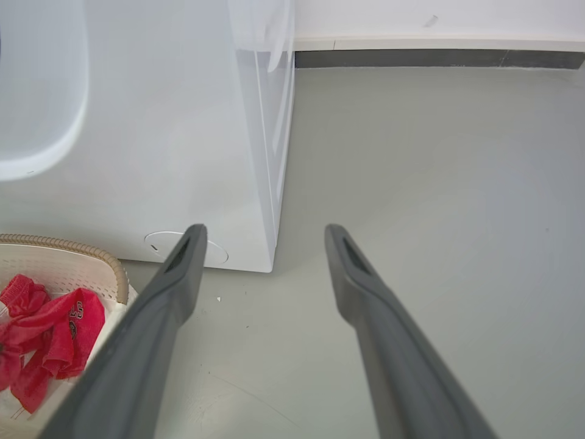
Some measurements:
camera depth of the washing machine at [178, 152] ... 237 mm
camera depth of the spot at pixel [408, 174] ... 589 mm
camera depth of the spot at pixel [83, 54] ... 172 mm
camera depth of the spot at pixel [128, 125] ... 213 mm
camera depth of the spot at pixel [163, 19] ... 150 mm
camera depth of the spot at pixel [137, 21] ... 151 mm
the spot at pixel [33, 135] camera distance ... 256 mm
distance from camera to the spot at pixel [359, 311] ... 85 mm
